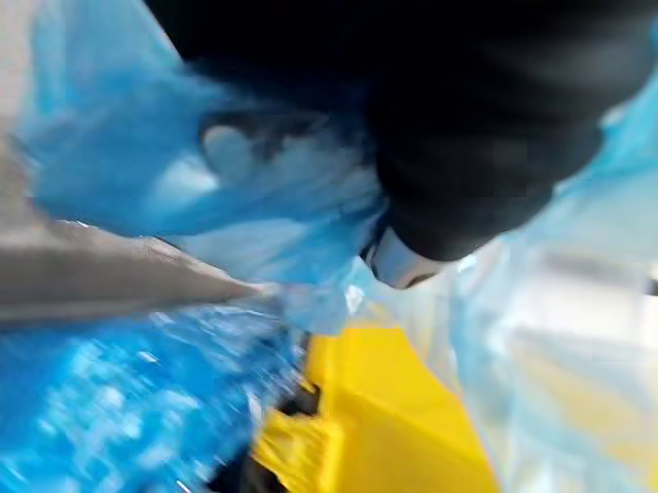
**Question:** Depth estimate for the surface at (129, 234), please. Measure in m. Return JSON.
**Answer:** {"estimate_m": 0.100}

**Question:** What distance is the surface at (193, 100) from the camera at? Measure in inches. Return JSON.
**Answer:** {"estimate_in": 3.0}

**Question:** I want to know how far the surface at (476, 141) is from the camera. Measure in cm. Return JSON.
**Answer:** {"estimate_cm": 5.6}

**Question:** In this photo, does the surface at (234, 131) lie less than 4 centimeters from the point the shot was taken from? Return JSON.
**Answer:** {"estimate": false}

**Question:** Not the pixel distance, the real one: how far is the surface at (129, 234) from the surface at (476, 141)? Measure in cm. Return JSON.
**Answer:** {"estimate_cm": 10.3}

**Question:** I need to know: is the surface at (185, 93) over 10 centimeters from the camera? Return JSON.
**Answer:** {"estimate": false}

